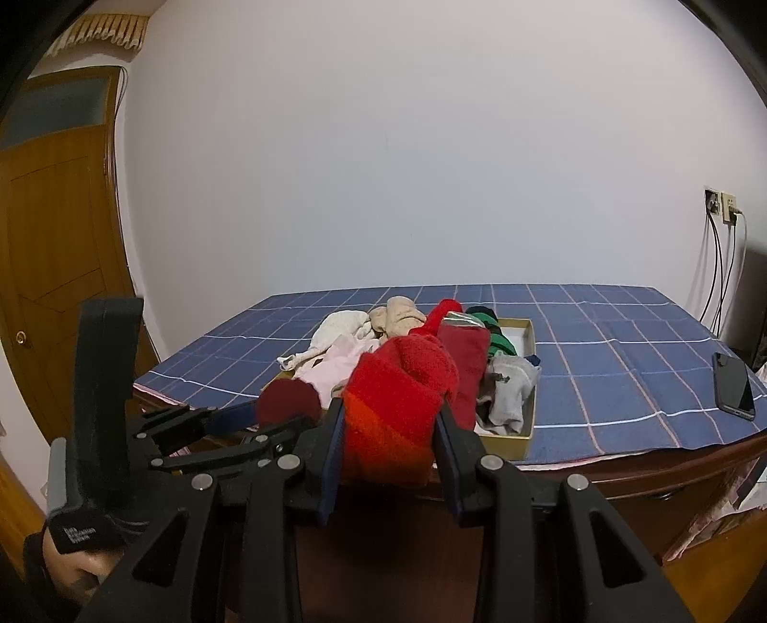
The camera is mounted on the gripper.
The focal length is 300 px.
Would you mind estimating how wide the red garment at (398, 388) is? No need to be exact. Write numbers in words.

three centimetres

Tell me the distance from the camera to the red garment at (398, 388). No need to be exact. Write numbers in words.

eleven centimetres

